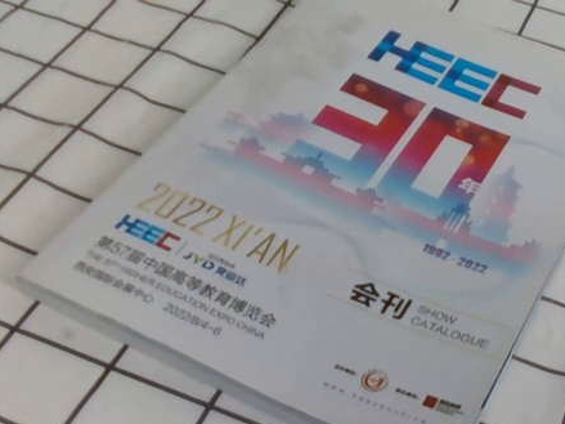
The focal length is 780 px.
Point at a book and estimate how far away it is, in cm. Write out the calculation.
Location: (335, 244)
Edges: (188, 112), (541, 287)
Size in the image = √((541 − 188)² + (287 − 112)²) = 394 px
True size ≈ 21.5 cm
Distance = focal length × true size / size in the image = 780 × 21.5 / 394 = 42.6 cm
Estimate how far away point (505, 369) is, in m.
0.37
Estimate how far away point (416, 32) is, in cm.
49.2
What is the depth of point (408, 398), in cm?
34.3
